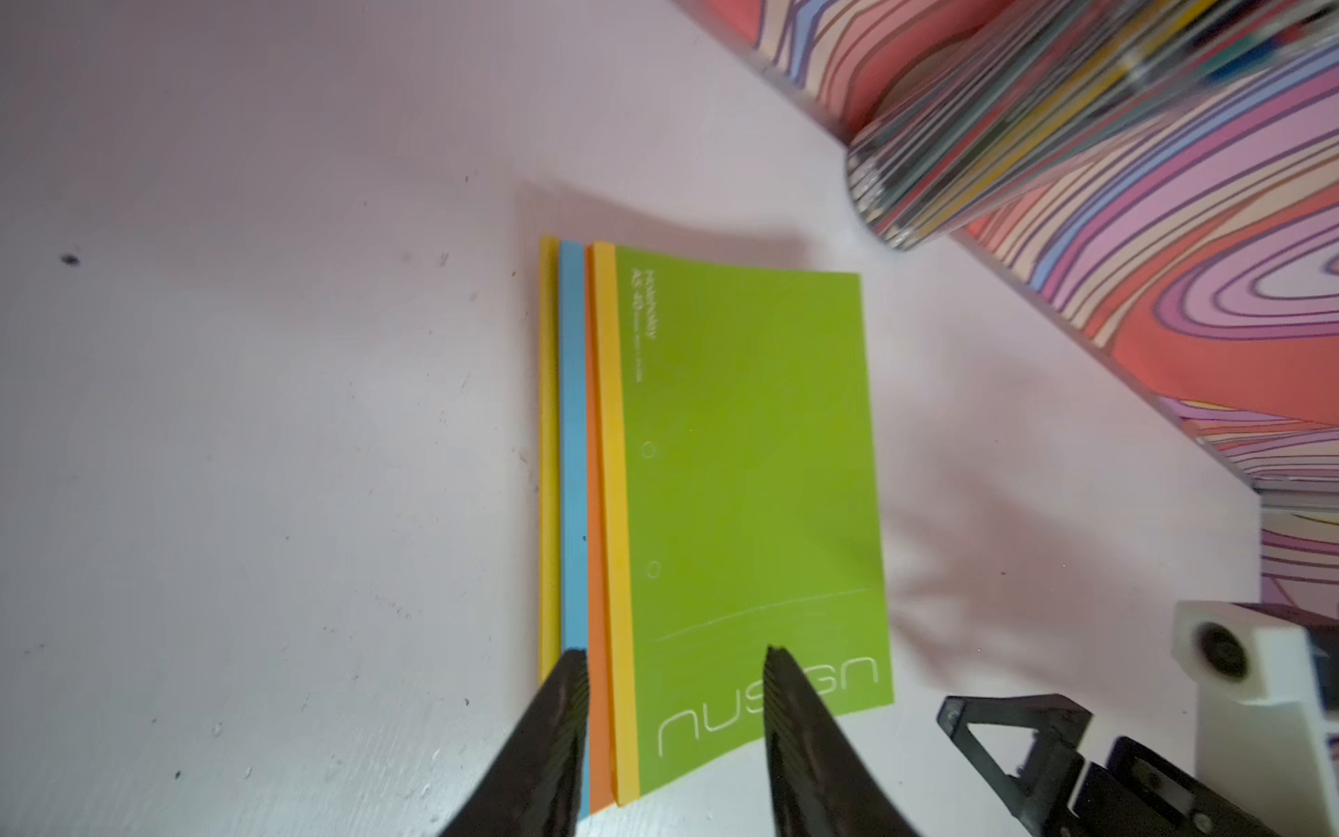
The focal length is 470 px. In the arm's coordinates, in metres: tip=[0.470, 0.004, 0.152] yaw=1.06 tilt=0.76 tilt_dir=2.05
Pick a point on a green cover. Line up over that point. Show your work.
Green cover: at (755, 562)
Where the gripper would land: (551, 583)
Error right in the picture ≈ 0.094 m
Error up in the picture ≈ 0.002 m
Picture right, in the arm's axes = (cos(yaw), sin(yaw)) = (cos(1.06), sin(1.06)) = (0.489, 0.872)
Picture up, in the arm's axes = (-sin(yaw), cos(yaw)) = (-0.872, 0.489)
Move = error right × picture right + error up × picture up = 0.094 × (0.489, 0.872) + 0.002 × (-0.872, 0.489) = (0.044, 0.083) m
New position = tip + move = (0.470, 0.004) + (0.044, 0.083) = (0.514, 0.087) m
Length of the move = √(0.044² + 0.083²) = 0.094 m
Already lined up (within 0.02 m)? 0.094 ≥ 0.02, so no
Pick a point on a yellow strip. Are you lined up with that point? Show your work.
Yellow strip: at (607, 266)
Where the gripper would land: (551, 583)
Error right in the picture ≈ 0.016 m
Error up in the picture ≈ 0.123 m
Picture right, in the arm's axes = (cos(yaw), sin(yaw)) = (cos(1.06), sin(1.06)) = (0.489, 0.872)
Picture up, in the arm's axes = (-sin(yaw), cos(yaw)) = (-0.872, 0.489)
Move = error right × picture right + error up × picture up = 0.016 × (0.489, 0.872) + 0.123 × (-0.872, 0.489) = (-0.099, 0.074) m
New position = tip + move = (0.470, 0.004) + (-0.099, 0.074) = (0.371, 0.078) m
Length of the move = √((-0.099)² + 0.074²) = 0.124 m
Lined up (within 0.02 m)? 0.124 ≥ 0.02, so no
